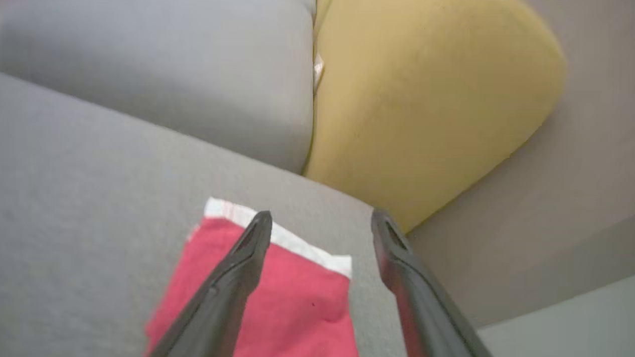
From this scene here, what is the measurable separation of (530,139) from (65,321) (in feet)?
2.13

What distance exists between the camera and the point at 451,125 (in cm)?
40.4

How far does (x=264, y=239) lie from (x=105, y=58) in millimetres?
498

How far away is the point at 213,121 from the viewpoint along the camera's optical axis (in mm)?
459

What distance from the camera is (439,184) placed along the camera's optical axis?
48.9 centimetres

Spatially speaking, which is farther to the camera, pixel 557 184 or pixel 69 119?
pixel 557 184

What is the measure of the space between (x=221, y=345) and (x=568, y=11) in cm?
74.1

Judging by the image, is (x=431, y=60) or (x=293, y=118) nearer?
(x=431, y=60)

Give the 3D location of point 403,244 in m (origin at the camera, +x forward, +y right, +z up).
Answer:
(0.086, 0.031, -0.024)

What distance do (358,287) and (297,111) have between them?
0.40 metres

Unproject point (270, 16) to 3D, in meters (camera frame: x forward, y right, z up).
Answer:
(0.878, -0.160, 0.551)

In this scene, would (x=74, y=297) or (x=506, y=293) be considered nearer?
(x=74, y=297)

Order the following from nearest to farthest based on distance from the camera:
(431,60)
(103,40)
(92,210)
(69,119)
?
(92,210) < (69,119) < (431,60) < (103,40)

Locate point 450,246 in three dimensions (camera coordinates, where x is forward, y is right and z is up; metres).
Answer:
(0.529, 0.292, -0.149)

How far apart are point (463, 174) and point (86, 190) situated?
547 mm

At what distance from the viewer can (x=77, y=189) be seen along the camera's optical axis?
20.2 centimetres

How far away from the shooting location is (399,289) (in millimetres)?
75

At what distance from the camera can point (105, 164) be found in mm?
233

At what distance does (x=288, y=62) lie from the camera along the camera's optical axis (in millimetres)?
688

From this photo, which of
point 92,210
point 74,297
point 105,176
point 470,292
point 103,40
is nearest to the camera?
point 74,297

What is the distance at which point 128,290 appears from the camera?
6.62 inches

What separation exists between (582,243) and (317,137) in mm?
489

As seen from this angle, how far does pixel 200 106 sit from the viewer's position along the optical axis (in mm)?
448
